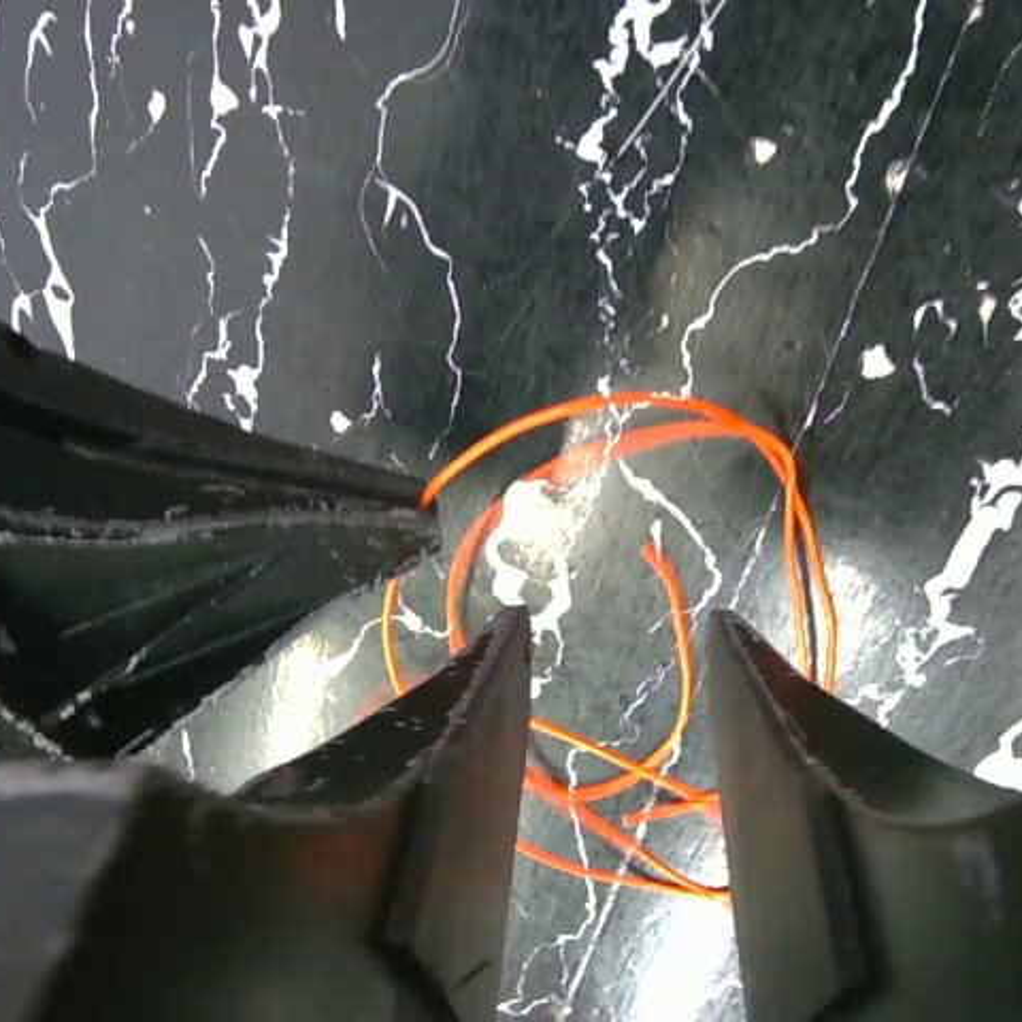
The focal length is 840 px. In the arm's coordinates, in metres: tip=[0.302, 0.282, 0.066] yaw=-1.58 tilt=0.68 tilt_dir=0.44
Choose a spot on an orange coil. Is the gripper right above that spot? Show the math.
Orange coil: at (622, 443)
Spot straight below the gripper: (696, 544)
Error right in the picture ≈ -0.017 m
Error up in the picture ≈ 0.024 m
Picture right, in the arm's axes = (cos(yaw), sin(yaw)) = (cos(-1.58), sin(-1.58)) = (-0.009, -1.000)
Picture up, in the arm's axes = (-sin(yaw), cos(yaw)) = (1.000, -0.009)
Move = error right * picture right + error up * picture up = -0.017 * (-0.009, -1.000) + 0.024 * (1.000, -0.009) = (0.024, 0.017) m
Target = tip + move = (0.302, 0.282) + (0.024, 0.017) = (0.326, 0.299) m
Distance to move = sqrt(0.024^2 + 0.017^2) = 0.029 m
Lined up (within 0.02 m)? 0.029 >= 0.02, so no
